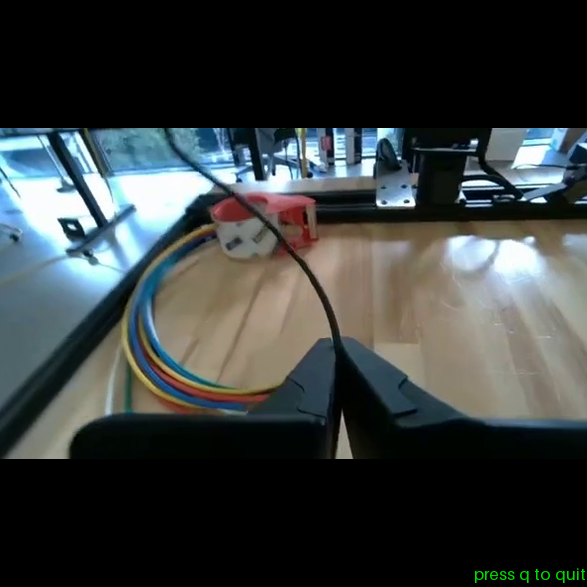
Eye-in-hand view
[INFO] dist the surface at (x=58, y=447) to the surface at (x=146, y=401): 68 mm.
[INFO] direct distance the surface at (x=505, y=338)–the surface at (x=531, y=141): 3309 mm.
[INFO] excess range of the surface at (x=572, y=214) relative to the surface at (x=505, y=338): 122 mm.
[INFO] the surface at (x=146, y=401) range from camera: 266 mm.
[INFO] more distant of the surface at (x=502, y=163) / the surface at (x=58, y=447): The surface at (x=502, y=163).
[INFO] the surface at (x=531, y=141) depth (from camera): 2682 mm.
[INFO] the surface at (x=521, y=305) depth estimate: 295 mm.
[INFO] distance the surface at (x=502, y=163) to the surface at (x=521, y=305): 2851 mm.
